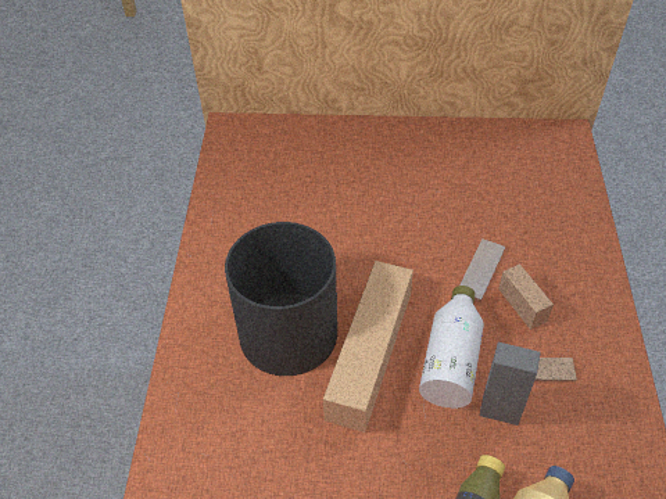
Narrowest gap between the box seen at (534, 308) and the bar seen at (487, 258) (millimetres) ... 15mm
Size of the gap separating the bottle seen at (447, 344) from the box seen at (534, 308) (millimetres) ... 49mm
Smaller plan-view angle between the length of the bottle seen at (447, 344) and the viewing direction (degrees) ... 16 degrees
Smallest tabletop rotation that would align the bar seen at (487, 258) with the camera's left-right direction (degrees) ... 64 degrees
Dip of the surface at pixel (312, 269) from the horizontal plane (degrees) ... 90 degrees
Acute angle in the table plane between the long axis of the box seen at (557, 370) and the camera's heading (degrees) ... 87 degrees
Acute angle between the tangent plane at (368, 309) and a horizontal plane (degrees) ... 0 degrees
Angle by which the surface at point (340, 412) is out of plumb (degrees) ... 0 degrees
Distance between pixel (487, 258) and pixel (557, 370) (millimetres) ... 193mm
